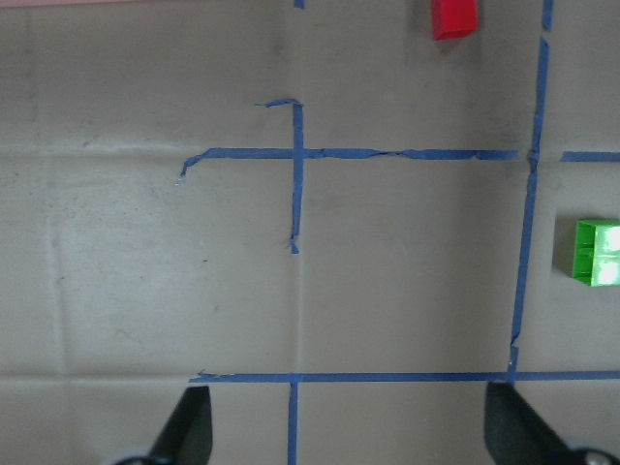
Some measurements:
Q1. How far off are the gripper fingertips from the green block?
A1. 39 centimetres.

